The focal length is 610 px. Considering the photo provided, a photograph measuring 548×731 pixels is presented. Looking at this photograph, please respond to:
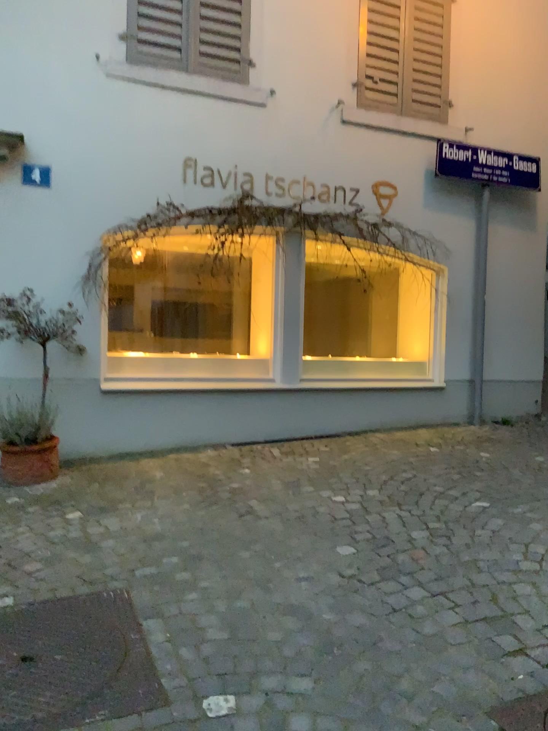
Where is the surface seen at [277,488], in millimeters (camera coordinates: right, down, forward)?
(26, 831, 3852)

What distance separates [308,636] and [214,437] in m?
2.77

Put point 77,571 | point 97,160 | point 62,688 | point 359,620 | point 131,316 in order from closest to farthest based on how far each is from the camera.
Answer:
point 62,688 → point 359,620 → point 77,571 → point 97,160 → point 131,316

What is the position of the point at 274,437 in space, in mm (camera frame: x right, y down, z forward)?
(10, 653, 4988)

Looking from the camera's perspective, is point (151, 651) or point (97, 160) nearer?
point (151, 651)

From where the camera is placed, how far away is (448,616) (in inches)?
93.0

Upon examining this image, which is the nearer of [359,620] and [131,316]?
[359,620]

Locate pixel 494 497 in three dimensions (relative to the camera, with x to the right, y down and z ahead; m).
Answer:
(1.31, 0.83, 3.60)

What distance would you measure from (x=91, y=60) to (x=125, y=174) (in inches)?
33.5

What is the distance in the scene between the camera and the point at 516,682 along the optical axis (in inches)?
78.4

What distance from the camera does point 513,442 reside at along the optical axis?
4.92 metres

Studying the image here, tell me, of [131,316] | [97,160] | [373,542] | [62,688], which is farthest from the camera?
[131,316]

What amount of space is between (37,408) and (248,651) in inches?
103

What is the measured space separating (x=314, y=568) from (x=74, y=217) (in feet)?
10.4

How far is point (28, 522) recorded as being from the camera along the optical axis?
326 centimetres

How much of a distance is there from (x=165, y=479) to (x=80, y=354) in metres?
1.31

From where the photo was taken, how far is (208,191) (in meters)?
4.90

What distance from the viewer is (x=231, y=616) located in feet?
7.70

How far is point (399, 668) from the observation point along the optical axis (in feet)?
6.74

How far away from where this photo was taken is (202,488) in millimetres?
3836

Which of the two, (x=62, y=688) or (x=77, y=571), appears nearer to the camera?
(x=62, y=688)

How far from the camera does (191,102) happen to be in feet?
16.0

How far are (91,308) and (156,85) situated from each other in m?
1.82
